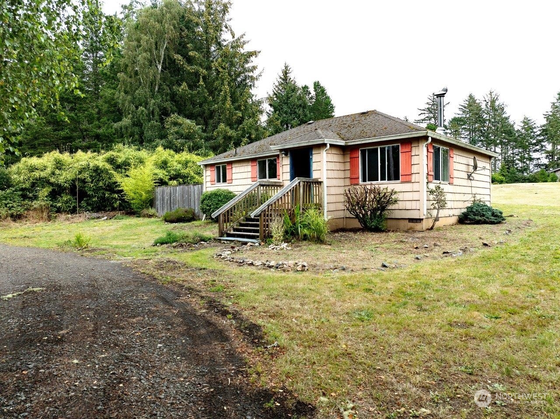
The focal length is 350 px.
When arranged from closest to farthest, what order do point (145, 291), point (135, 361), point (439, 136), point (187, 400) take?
point (187, 400) → point (135, 361) → point (145, 291) → point (439, 136)

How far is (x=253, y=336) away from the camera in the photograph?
3512 mm

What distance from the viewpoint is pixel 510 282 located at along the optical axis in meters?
5.05

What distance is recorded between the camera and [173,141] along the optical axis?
88.2ft

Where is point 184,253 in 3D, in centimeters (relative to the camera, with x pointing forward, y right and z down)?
(854, -236, 108)

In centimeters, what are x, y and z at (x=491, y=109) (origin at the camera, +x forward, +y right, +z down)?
(4541, 2778, -1316)

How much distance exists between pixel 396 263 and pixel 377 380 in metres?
4.20

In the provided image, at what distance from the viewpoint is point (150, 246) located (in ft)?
31.4

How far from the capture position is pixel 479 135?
150ft

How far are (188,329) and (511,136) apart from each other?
49.9 meters

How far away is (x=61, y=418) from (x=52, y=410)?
0.44 feet

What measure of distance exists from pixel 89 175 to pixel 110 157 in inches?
66.5

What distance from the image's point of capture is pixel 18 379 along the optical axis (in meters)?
2.63

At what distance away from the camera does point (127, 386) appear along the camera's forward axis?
8.42 feet

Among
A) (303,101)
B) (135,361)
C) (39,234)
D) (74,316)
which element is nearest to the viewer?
(135,361)

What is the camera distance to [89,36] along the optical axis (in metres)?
6.27

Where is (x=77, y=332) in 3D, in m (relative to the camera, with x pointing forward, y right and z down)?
(3.60, -2.12, 1.29)

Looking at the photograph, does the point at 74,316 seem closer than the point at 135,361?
No

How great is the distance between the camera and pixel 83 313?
4195mm

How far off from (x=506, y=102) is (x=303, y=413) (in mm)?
55090

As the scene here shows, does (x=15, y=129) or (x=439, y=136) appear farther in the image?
(x=439, y=136)

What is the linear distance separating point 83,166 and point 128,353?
17859 millimetres

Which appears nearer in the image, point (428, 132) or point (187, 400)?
point (187, 400)
